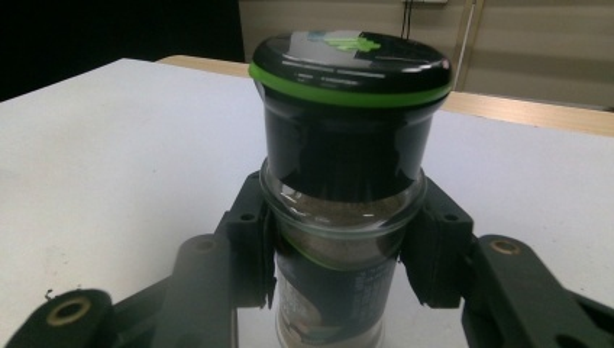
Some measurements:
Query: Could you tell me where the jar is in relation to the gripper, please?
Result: The jar is between the two fingers of the gripper.
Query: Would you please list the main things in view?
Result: Jar with a lid, black gripper fingers, white table, wall
Query: How distant is the jar seen at <341, 174> from the spot at <439, 296>, in centimeters? Digits only.
Result: 4.1
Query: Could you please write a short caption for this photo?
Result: A robotic gripper holds a glass jar with a black and green lid over a white table.
